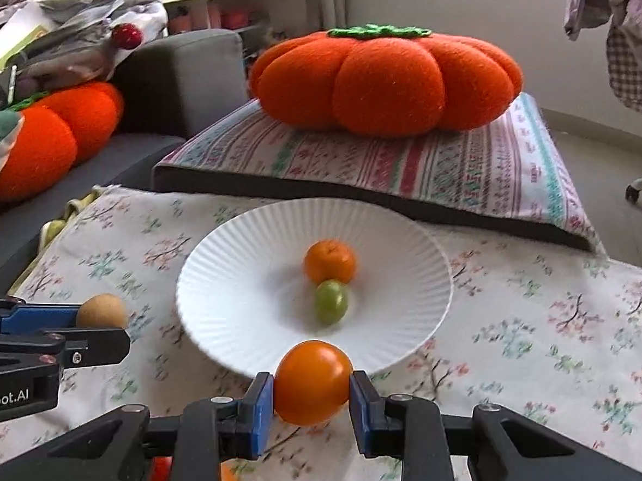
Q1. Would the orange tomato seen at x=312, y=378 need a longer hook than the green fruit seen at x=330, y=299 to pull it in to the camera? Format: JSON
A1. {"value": "no"}

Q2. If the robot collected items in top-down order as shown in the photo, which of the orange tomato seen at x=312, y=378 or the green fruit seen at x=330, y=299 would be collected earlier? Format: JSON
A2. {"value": "the green fruit"}

